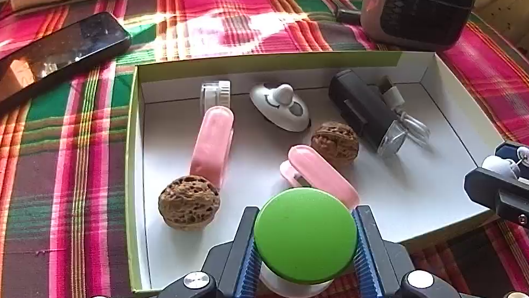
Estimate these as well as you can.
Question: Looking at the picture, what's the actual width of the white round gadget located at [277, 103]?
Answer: approximately 25mm

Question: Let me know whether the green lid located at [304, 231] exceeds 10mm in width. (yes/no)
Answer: yes

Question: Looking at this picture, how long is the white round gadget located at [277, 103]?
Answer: approximately 40mm

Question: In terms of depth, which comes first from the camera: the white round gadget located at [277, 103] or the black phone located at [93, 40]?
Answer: the white round gadget

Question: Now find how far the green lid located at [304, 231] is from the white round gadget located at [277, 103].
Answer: approximately 121mm

